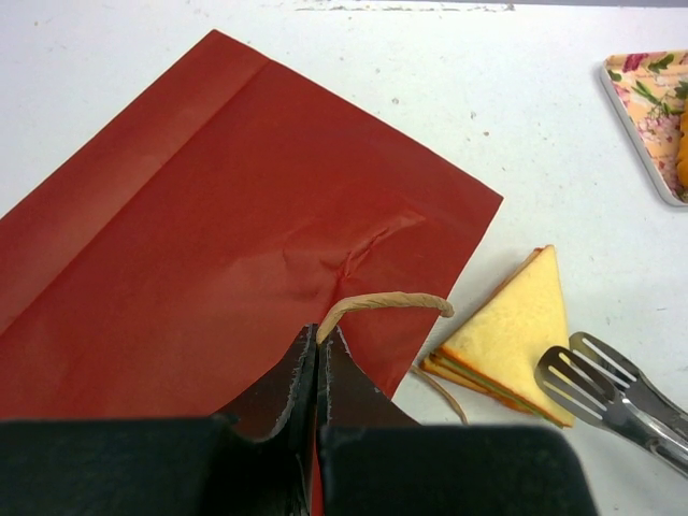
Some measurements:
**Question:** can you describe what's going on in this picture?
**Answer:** a dark gripper is holding a twisted tan paper handle over a white, slightly scuffed surface, with a red paper bag lying flat beneath it. to the right, metal tongs rest by a triangular sandwich. part of a floral tray with something yellow-orange on it shows in the upper right.

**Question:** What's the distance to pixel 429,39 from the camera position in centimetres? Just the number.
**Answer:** 50.9

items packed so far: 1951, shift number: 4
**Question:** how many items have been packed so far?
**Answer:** 1951 items

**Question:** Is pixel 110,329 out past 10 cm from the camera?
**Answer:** Yes

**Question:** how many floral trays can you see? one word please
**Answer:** one

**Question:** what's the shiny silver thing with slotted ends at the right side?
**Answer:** a pair of metal tongs

